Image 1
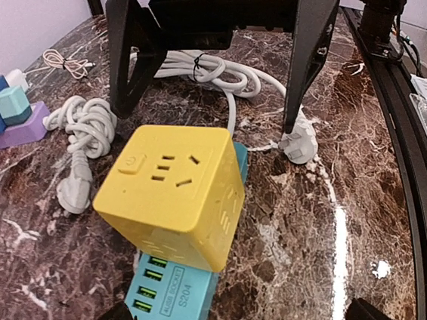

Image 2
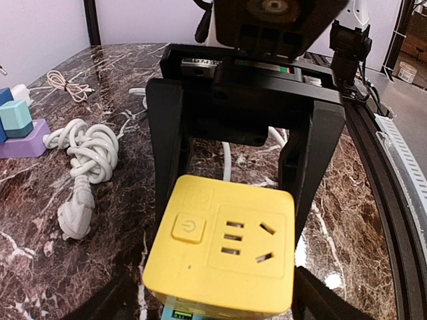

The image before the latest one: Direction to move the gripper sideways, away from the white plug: right.
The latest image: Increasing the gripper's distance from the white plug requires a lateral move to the right.
